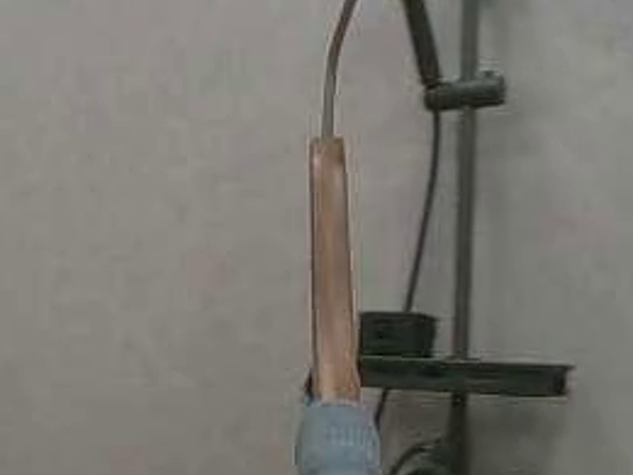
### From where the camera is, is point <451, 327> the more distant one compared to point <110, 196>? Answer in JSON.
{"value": false}

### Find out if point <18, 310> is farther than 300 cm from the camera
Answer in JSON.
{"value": false}

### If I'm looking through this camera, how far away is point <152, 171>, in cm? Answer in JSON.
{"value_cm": 161}

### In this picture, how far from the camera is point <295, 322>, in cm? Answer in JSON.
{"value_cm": 144}

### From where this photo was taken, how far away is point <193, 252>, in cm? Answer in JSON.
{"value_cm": 155}

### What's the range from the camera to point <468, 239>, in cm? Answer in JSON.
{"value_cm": 126}

